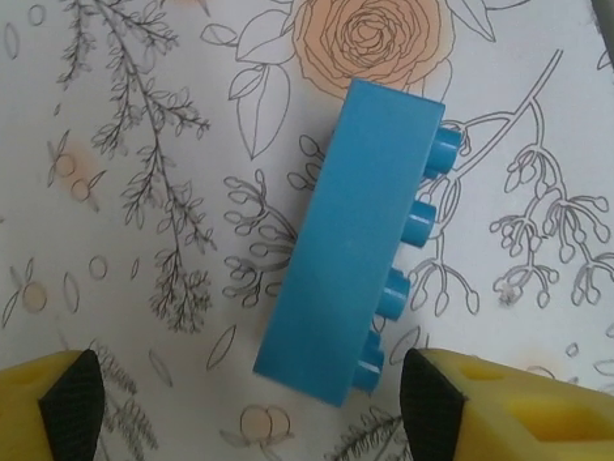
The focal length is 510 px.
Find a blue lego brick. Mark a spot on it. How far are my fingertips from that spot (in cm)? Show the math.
Where the fingertips would meet: at (250, 375), depth ≈ 9.4 cm
Blue lego brick: at (361, 247), depth ≈ 10.1 cm
Ahead = object depth - fingertip depth = 10.1 - 9.4 = 0.7 cm
Right of the fingertips ≈ 2.2 cm
Down from the fingertips ≈ -2.3 cm
Straight-line distance = √(ahead² + right² + down²) = √(0.7² + 2.2² + (-2.3)²) = 3.3 cm
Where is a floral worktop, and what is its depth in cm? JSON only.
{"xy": [16, 124], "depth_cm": 15.5}
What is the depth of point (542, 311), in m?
0.12
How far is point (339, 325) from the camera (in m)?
0.10
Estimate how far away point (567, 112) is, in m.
0.12
